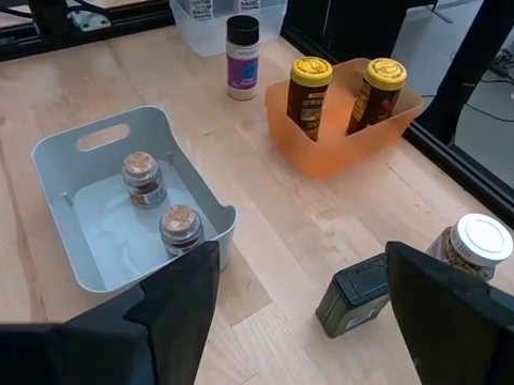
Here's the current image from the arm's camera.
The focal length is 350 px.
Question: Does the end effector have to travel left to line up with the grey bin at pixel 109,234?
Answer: Yes

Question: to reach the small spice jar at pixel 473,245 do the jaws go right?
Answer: Yes

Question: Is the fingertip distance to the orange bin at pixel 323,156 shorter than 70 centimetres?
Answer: Yes

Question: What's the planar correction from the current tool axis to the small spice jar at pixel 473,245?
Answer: Go 6 inches to the right and 3 inches down.

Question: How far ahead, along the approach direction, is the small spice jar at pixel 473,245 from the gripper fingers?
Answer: It's 6 inches.

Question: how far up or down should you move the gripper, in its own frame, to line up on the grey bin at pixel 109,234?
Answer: The gripper's vertical error to the grey bin at pixel 109,234, expressed in its own frame, is 5 inches down.

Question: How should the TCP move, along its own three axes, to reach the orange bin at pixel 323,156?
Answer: Measured from the fingertips in the end effector's frame, the orange bin at pixel 323,156 lies 2 inches to the right, 2 inches down and 12 inches forward.

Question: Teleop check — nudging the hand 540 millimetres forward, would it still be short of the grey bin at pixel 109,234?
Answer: No

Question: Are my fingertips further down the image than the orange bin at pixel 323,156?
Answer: Yes.

